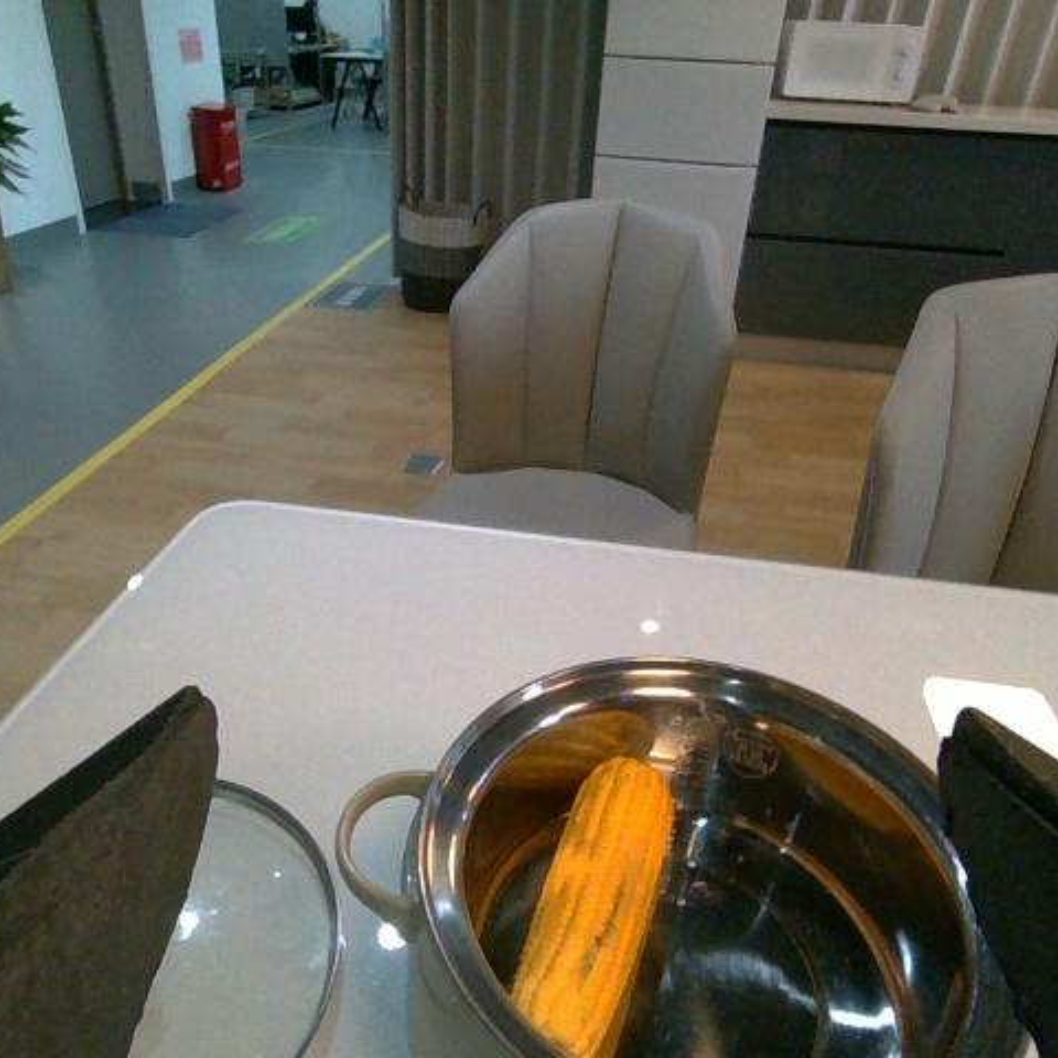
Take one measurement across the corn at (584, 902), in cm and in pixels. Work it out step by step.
True size: about 4.7 cm
Edge pixels: (543, 891), (649, 921)
Size in the image = sqrt((649 - 543)^2 + (921 - 891)^2) = 110 px
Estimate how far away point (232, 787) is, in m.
0.540
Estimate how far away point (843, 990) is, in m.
0.401
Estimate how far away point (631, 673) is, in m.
0.446
